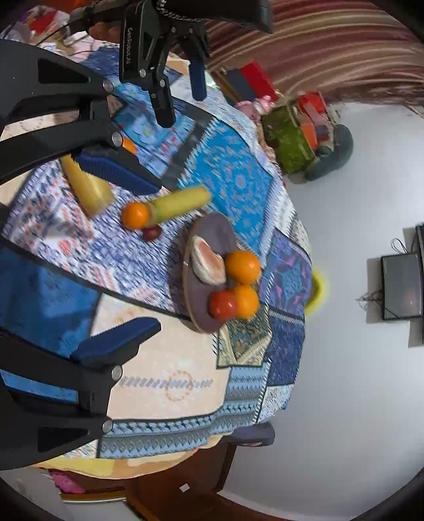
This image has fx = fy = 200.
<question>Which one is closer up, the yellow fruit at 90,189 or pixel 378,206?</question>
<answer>the yellow fruit at 90,189</answer>
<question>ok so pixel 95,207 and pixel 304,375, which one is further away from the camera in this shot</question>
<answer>pixel 304,375</answer>
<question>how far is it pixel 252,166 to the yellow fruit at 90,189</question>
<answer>~0.364 m</answer>
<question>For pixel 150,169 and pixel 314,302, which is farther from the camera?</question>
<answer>pixel 314,302</answer>
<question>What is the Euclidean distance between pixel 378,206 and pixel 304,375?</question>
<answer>~1.258 m</answer>
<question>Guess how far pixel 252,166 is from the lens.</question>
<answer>~0.427 m</answer>
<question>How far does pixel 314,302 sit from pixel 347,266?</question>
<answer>~0.328 m</answer>
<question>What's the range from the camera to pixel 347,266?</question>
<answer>~1.085 m</answer>
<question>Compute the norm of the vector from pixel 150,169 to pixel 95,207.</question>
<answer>~0.115 m</answer>
